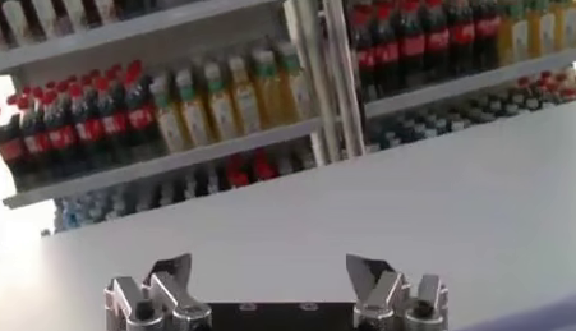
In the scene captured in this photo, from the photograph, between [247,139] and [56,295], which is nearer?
[56,295]

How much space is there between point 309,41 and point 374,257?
81.0cm

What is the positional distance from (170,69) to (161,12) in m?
0.256

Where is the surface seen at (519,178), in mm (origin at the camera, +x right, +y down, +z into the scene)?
(258, 14, 500)

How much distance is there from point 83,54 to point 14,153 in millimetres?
427

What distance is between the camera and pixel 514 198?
0.462 meters

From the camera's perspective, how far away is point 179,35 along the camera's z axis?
134.9cm

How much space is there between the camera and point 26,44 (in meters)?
0.997

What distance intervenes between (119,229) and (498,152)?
514 mm

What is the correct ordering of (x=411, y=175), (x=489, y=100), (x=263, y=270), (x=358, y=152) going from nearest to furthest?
1. (x=263, y=270)
2. (x=411, y=175)
3. (x=358, y=152)
4. (x=489, y=100)

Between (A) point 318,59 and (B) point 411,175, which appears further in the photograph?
(A) point 318,59

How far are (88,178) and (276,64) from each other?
0.591 metres

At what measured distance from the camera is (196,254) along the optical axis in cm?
47.1

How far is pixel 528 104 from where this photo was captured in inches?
52.75

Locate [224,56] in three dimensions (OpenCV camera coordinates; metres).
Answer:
(-0.191, -0.321, 1.233)

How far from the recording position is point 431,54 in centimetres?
118.9

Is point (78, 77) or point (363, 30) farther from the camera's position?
point (78, 77)

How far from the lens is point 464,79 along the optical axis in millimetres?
1198

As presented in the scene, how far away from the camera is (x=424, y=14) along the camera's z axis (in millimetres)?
1173

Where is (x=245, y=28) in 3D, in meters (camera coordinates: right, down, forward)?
(-0.145, -0.461, 1.411)

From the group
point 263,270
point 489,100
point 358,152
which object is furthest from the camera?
point 489,100

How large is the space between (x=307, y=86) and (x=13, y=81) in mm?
970

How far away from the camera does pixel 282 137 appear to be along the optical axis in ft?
3.757
